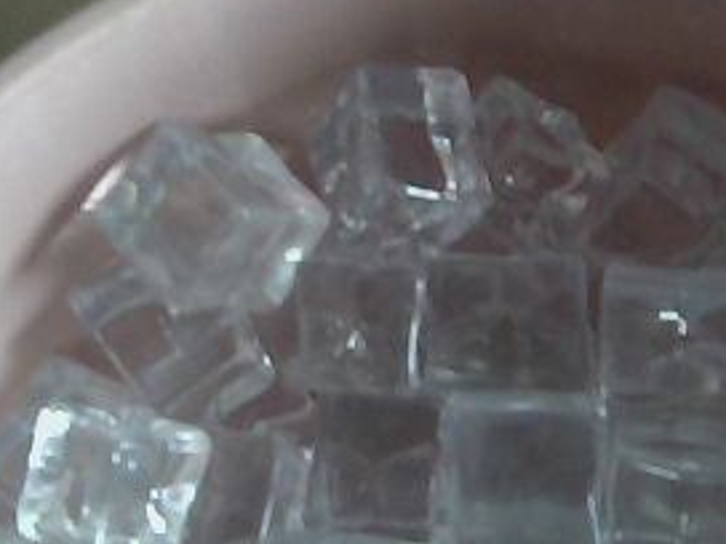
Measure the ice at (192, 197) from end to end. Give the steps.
Physical size ≈ 3.0 cm
Opposite edges: (139, 144), (286, 291)
Size in the image = √((286 − 139)² + (291 − 144)²) = 208 px
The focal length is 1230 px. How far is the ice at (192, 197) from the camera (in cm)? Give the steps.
Distance from the camera = focal length × physical size ÷ size in the image = 1230 × 3.0 ÷ 208 = 17.7 cm
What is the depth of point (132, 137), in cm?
17.2
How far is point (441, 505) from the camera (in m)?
0.177
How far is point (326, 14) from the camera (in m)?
0.160
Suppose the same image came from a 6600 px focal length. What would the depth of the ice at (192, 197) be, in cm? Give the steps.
Distance from the camera = focal length × physical size ÷ size in the image = 6600 × 3.0 ÷ 208 = 95.2 cm
